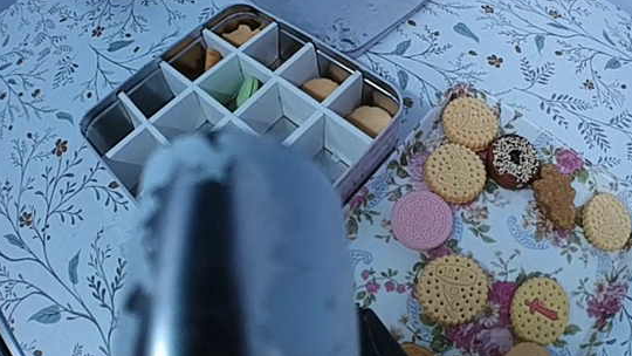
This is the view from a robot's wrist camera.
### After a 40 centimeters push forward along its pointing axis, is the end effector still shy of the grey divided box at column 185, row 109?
No.

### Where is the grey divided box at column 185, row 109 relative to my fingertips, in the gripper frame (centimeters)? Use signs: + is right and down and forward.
[-6.8, 2.8, 20.9]

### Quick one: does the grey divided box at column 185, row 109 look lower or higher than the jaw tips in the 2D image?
Higher.

